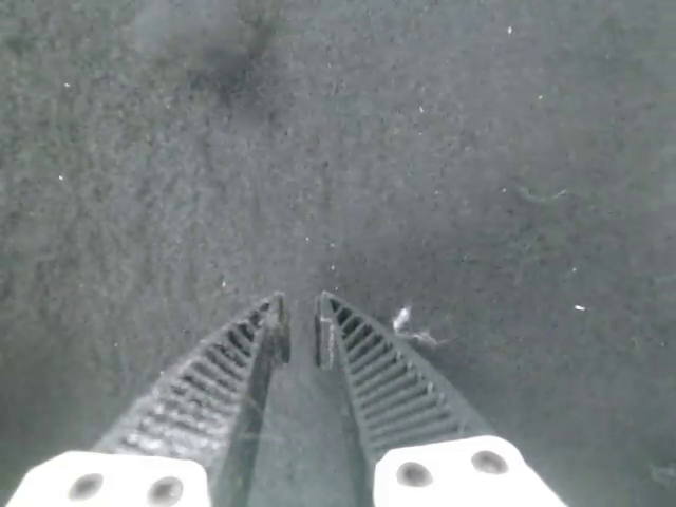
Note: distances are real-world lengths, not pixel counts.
The spot at <611, 256> to the spot at <360, 431>, how far?
=> about 0.090 metres
I want the one farther from the camera, the spot at <360, 431> or the spot at <569, 164>.
=> the spot at <569, 164>
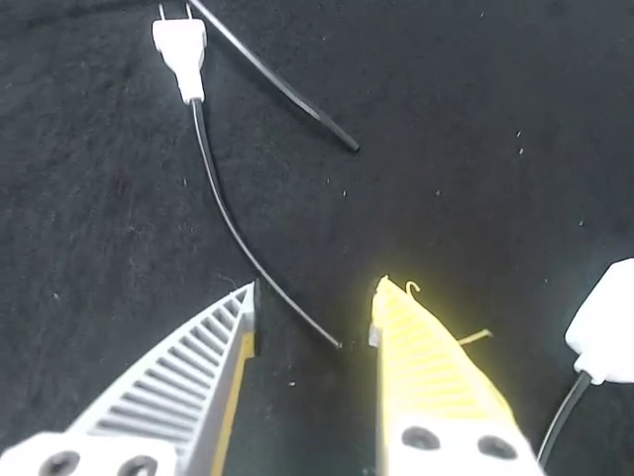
The spot at <380, 228> to the spot at <51, 334>, how far?
=> about 0.134 metres
I want the one farther from the camera, the spot at <380, 228> or the spot at <224, 416>.
=> the spot at <380, 228>
